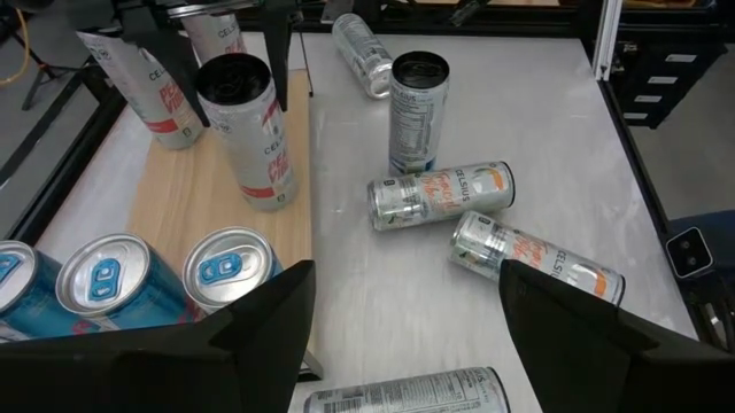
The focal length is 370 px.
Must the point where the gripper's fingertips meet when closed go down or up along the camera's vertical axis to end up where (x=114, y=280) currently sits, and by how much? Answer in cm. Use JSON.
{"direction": "down", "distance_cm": 2.1}

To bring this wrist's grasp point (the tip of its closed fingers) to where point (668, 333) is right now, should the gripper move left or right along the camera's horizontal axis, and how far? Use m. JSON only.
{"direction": "right", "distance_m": 0.042}

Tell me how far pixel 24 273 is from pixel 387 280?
287 mm

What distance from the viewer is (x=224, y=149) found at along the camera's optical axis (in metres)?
0.297

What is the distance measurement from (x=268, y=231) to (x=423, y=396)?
0.694 ft

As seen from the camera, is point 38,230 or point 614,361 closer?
point 614,361

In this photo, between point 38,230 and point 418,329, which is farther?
point 38,230

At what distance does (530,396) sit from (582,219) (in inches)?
8.38

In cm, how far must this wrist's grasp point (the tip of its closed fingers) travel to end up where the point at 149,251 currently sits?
18.2

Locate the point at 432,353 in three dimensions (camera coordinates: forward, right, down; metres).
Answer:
(0.353, 0.059, 0.137)

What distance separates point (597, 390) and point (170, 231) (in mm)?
403

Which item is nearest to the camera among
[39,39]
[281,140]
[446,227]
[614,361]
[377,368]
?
[614,361]

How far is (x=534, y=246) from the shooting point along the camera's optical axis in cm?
34.5

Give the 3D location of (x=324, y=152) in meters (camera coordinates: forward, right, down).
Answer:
(0.497, -0.062, -0.078)

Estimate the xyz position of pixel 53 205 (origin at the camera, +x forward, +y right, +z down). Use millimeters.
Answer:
(448, -387, -5)

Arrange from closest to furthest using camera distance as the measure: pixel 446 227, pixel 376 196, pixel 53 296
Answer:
pixel 53 296, pixel 376 196, pixel 446 227

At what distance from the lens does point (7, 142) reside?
1.663 m

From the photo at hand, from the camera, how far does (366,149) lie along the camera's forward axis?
1.633 ft

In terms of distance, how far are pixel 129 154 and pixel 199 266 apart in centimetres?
38.4

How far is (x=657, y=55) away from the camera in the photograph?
62.7 cm

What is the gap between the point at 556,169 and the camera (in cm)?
47.2

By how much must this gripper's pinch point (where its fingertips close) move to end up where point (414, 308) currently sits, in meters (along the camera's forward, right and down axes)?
(0.269, 0.034, 0.080)

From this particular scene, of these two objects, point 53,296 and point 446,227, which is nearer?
point 53,296

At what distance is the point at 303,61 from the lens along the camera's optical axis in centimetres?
60.4

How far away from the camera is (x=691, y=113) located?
5.324ft

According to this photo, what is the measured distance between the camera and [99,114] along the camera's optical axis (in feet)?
1.727

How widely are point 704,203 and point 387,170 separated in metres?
1.512
